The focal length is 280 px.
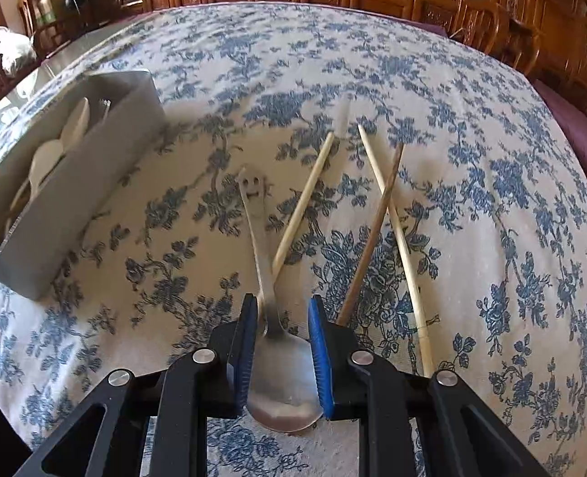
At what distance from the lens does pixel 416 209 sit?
0.179 m

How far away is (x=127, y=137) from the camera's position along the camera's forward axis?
0.182 metres

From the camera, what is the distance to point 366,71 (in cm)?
28.2

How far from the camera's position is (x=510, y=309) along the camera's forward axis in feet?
0.463

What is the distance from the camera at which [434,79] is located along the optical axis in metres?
0.292

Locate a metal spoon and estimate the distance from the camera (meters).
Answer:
[284,387], 0.118 meters

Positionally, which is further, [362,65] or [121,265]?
[362,65]

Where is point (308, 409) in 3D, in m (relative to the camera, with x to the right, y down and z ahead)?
(0.008, 0.080, 0.113)

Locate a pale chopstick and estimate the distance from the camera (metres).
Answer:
(305, 201), 0.176 metres

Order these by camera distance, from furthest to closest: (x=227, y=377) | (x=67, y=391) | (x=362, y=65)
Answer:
(x=362, y=65), (x=67, y=391), (x=227, y=377)

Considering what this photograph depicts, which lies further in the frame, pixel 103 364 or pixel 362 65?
pixel 362 65

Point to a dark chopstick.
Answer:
(371, 242)

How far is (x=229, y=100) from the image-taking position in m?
0.243

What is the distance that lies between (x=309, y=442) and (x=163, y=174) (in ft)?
0.659

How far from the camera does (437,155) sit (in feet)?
0.690

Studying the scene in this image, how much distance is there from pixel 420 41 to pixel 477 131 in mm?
291

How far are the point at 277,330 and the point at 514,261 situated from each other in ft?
0.578

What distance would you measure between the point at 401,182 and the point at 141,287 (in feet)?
0.623

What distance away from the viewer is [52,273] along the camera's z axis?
0.469ft

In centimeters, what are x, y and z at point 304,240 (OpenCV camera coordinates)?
(0.7, 0.1, 16.6)
